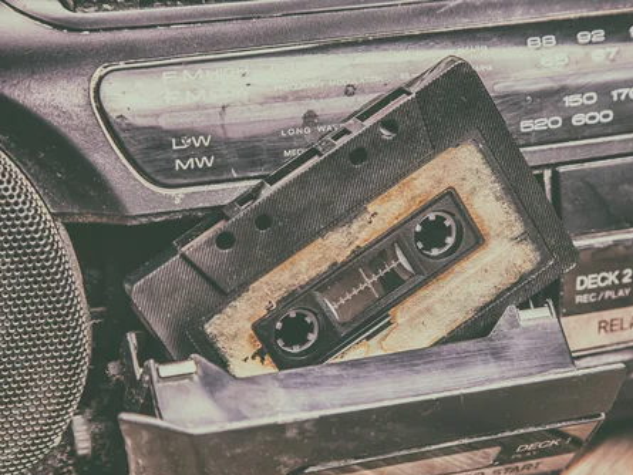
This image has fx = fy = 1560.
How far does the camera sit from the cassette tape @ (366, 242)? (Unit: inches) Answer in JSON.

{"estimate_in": 15.6}

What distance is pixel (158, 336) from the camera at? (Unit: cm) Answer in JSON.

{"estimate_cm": 38.1}

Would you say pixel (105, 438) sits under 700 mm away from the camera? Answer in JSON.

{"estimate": true}

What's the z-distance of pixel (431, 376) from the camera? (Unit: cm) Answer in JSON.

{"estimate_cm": 37.6}

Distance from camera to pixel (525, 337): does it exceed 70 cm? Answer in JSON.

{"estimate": false}

